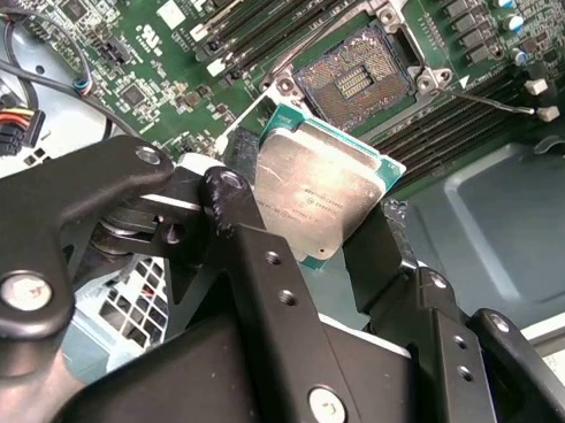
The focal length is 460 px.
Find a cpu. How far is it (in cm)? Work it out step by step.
Location: (317, 191)
Edge pixels: (257, 160), (363, 219)
Span in the image = sqrt((363 - 257)^2 + (219 - 160)^2) = 121 px
True span ≈ 3.9 cm
Distance from the camera = focal length * true span / span in the image = 460 * 3.9 / 121 = 14.8 cm
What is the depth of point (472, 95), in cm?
28.2
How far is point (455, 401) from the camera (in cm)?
7.8
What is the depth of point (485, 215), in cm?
26.8
